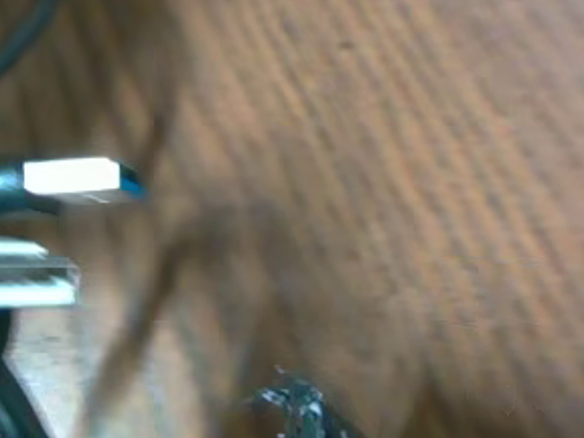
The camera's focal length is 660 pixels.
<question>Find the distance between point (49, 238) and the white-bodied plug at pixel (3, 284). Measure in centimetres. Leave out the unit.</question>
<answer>5.9</answer>
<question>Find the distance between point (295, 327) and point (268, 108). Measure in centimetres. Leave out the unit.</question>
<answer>5.1</answer>
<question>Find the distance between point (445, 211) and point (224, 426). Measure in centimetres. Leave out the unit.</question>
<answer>6.5</answer>
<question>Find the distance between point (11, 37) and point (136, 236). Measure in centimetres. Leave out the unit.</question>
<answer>6.5</answer>
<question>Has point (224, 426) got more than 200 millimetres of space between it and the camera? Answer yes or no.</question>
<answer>no</answer>
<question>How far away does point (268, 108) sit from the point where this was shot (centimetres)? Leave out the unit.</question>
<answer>15.7</answer>
